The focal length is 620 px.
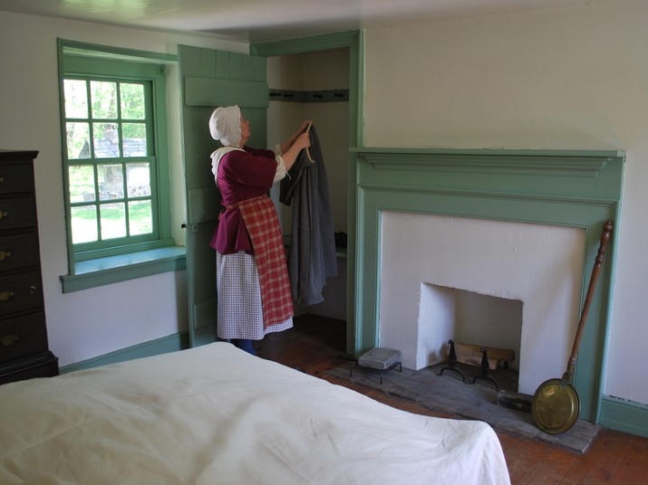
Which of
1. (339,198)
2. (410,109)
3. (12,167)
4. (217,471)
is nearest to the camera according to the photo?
(217,471)

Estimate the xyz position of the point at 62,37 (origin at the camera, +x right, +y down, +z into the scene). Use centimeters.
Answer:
(-136, -107, 325)

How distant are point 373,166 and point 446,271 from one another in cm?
75

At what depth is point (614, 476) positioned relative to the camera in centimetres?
262

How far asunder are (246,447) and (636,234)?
2.16m

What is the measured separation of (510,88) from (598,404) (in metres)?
1.62

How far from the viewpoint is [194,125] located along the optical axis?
3.68 metres

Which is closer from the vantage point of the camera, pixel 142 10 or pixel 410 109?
pixel 142 10

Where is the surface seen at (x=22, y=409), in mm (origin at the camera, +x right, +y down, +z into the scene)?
(-809, 448, 1679)

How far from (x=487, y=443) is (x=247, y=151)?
2.34m

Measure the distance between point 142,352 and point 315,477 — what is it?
2.58 meters

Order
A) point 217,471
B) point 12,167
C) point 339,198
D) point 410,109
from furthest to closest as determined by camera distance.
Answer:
1. point 339,198
2. point 410,109
3. point 12,167
4. point 217,471

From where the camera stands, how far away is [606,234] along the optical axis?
9.27ft

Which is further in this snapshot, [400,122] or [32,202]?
[400,122]

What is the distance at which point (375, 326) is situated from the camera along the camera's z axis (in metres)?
3.81

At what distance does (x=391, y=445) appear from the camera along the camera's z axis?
1563 millimetres

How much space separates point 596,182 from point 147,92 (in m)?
2.68

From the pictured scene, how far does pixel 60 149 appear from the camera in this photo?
328cm

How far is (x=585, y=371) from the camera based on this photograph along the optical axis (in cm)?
302

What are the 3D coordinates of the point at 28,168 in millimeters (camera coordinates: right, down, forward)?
(-1334, -334, 2827)

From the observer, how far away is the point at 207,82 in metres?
3.69

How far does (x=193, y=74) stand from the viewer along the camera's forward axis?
364 cm

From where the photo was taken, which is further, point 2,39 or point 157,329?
point 157,329
